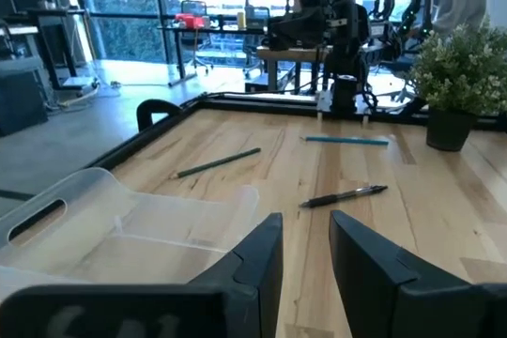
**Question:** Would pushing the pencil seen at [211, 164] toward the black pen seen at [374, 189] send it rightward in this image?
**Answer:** Yes.

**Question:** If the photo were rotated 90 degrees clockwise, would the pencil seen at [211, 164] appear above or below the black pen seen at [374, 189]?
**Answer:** Above.

